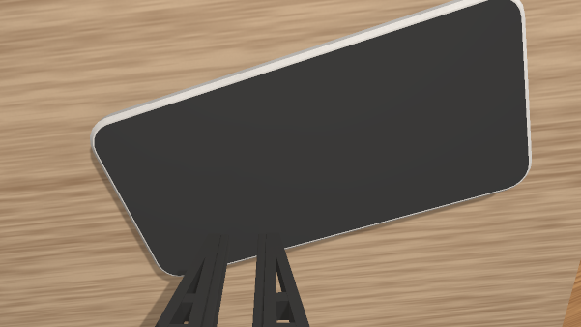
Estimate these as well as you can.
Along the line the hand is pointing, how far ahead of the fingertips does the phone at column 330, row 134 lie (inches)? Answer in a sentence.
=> Looking down the gripper's axis, the fingertips are behind the phone at column 330, row 134 by 1.3 in.
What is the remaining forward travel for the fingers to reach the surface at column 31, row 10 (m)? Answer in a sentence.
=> Only counting the approach direction, the surface at column 31, row 10 is forward of the fingertip plane by 0.038 m.
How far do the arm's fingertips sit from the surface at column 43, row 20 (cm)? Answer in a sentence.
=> Measured at the fingertips, my distance to the surface at column 43, row 20 is 9.4 cm.
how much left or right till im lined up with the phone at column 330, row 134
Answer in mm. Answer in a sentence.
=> The left/right displacement of the phone at column 330, row 134 relative to the tool tip is 28 mm to the right.
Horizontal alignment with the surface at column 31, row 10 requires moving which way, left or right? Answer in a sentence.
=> Horizontally, the surface at column 31, row 10 is offset from the gripper to the left.
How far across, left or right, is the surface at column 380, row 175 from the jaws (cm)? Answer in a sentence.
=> Relative to the jaws, the side-to-side position of the surface at column 380, row 175 is 4.7 cm to the right.
